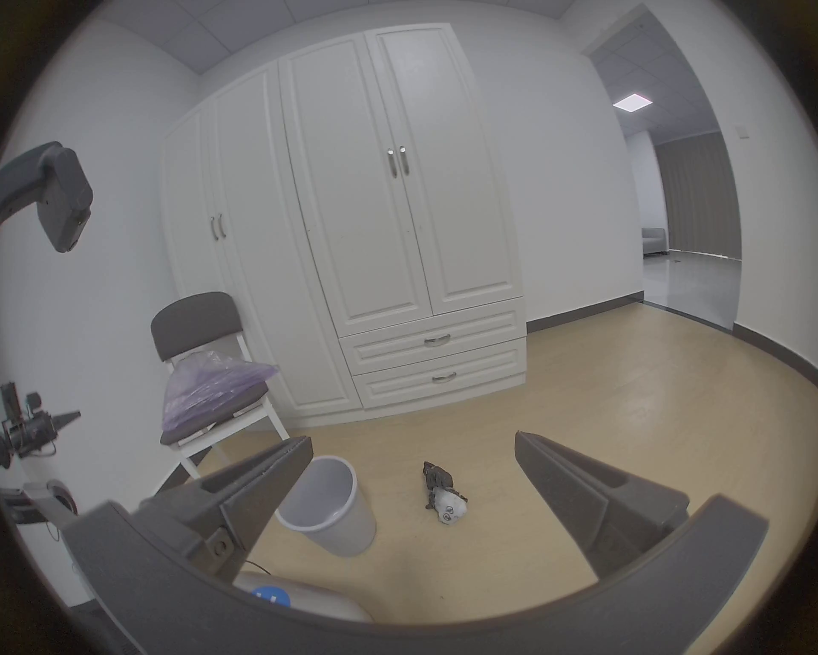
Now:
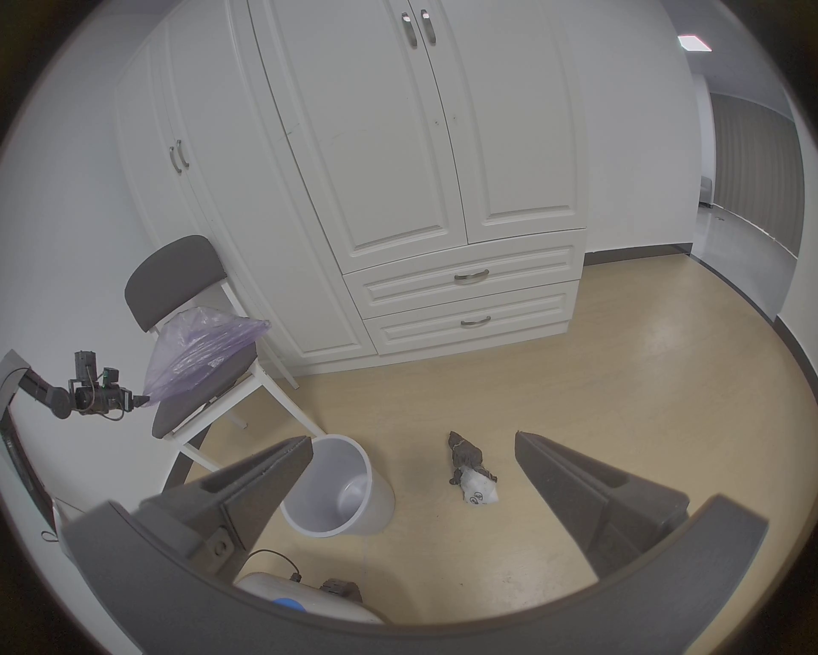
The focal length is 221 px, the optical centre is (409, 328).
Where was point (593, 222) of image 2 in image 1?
[545, 291]
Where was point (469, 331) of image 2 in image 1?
[439, 386]
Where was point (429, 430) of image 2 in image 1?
[407, 468]
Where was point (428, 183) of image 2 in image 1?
[403, 272]
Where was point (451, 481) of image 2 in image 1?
[427, 506]
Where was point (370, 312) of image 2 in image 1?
[358, 370]
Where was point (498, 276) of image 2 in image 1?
[459, 339]
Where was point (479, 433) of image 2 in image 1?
[451, 466]
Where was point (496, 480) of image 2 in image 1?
[466, 500]
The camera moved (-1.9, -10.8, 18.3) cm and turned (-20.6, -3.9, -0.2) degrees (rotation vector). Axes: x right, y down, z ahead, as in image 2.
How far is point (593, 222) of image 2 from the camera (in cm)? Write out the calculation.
Same point in image 1: (545, 291)
Lens distortion: too large to triangulate
Depth by eye ~ 100.9 cm
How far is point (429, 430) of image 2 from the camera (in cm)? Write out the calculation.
Same point in image 1: (407, 468)
Lens distortion: too large to triangulate
Depth by eye ~ 67.6 cm
